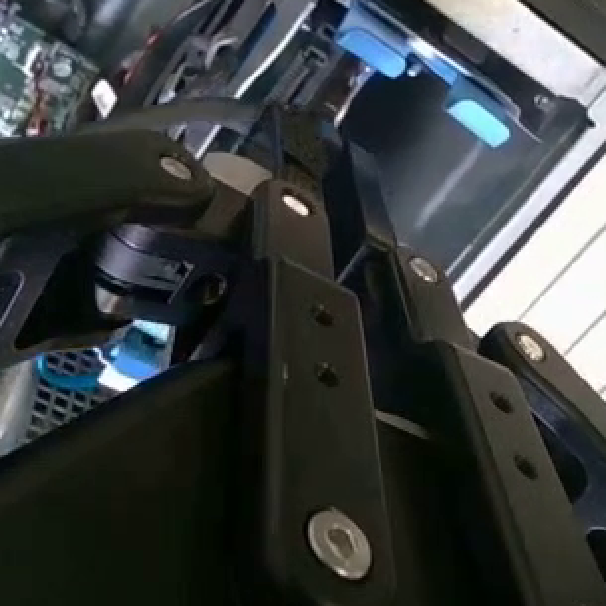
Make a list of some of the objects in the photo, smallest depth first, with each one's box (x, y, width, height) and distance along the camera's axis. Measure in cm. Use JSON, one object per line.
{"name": "blue plastic latch", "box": [447, 79, 64, 68], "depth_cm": 18.0}
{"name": "blue plastic latch", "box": [99, 322, 72, 69], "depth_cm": 19.9}

